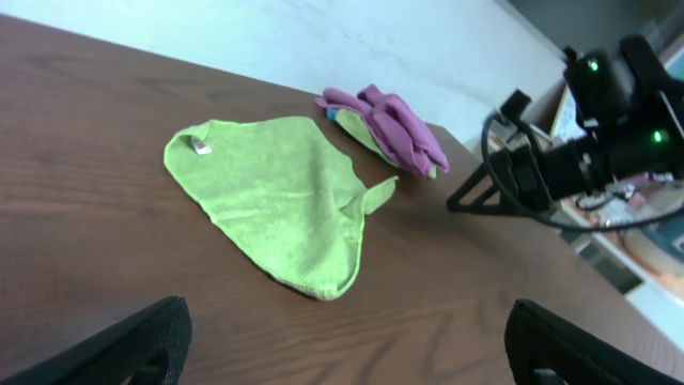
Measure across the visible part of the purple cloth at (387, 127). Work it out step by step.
Actual span ≈ 8.5 cm
Opposite edges: (377, 141), (405, 104)
Span in the image = √((405 - 377)² + (141 - 104)²) = 46 px
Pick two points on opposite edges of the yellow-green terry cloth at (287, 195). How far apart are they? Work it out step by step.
Actual span ≈ 24.6 cm
Opposite edges: (188, 127), (360, 246)
Span in the image = √((360 - 188)² + (246 - 127)²) = 209 px
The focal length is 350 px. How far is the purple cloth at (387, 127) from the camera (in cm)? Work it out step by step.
Depth = focal length × actual span / span in the image = 350 × 8.5 / 46 = 64.7 cm
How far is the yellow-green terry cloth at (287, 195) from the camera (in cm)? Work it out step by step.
Depth = focal length × actual span / span in the image = 350 × 24.6 / 209 = 41.2 cm
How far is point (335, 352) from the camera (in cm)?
30.8
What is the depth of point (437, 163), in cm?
73.0
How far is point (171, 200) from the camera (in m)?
0.341
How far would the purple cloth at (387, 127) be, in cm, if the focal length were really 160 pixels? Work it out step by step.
Depth = focal length × actual span / span in the image = 160 × 8.5 / 46 = 29.6 cm
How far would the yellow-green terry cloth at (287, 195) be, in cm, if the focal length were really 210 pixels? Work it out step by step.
Depth = focal length × actual span / span in the image = 210 × 24.6 / 209 = 24.7 cm
